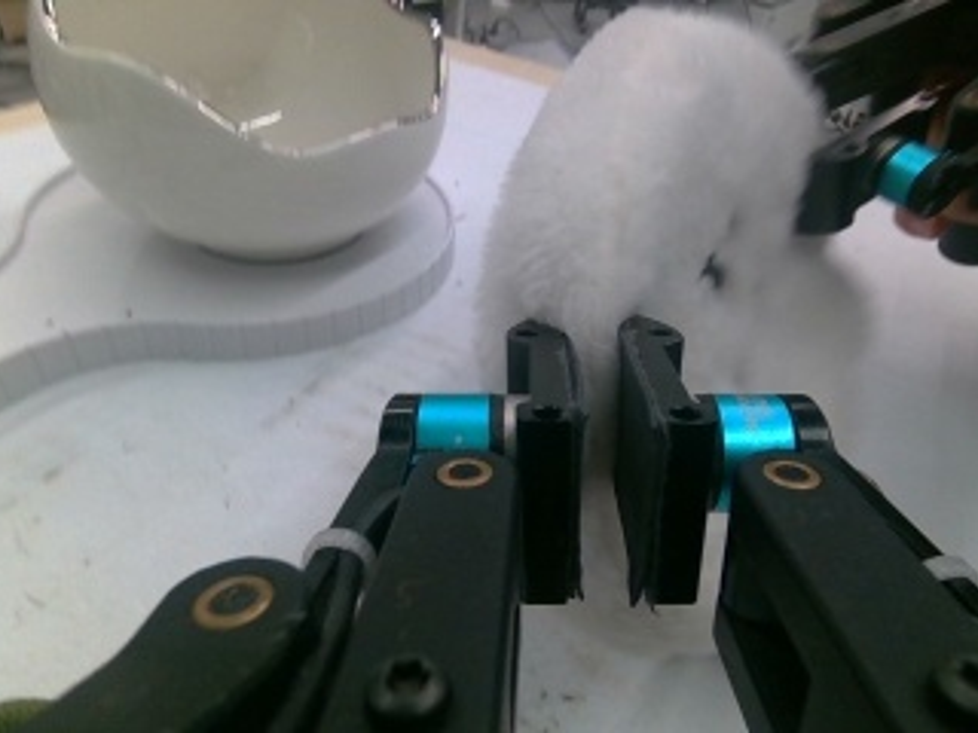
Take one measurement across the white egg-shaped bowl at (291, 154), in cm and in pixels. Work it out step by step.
Physical size ≈ 12.5 cm
Opposite edges: (53, 129), (441, 129)
Size in pixels = 441 − 53 = 388 px
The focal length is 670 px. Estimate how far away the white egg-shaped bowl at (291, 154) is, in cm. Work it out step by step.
Distance = focal length × physical size ÷ size in pixels = 670 × 12.5 ÷ 388 = 21.6 cm
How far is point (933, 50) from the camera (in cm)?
20.4
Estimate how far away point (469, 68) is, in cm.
54.2
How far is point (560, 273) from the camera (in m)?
0.120
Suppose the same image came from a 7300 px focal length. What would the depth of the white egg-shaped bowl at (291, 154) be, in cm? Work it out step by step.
Distance = focal length × physical size ÷ size in pixels = 7300 × 12.5 ÷ 388 = 235.2 cm
